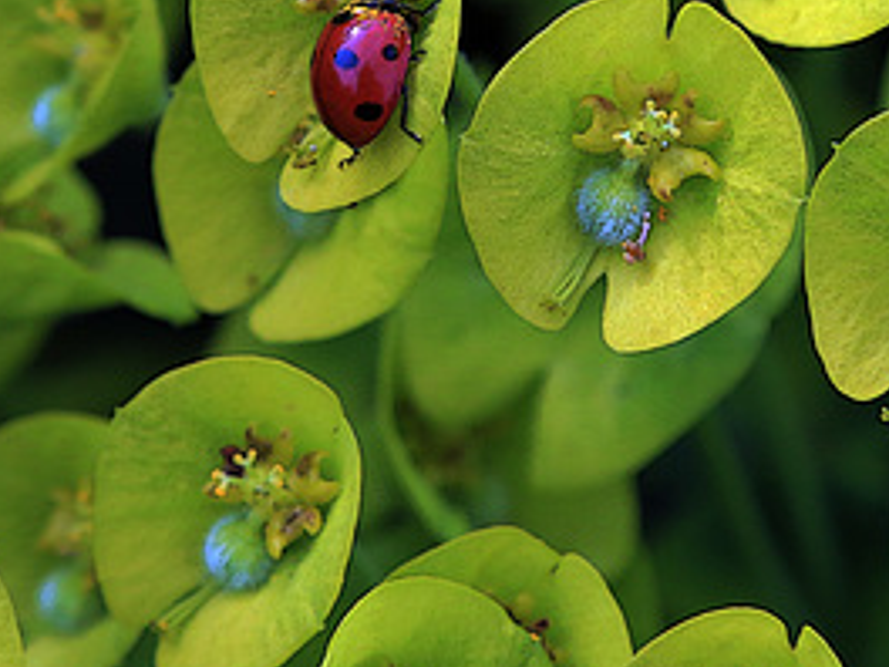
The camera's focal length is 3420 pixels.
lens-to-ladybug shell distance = 145 mm
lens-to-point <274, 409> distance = 149 mm
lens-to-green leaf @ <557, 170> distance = 150 mm
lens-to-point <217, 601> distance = 151 mm
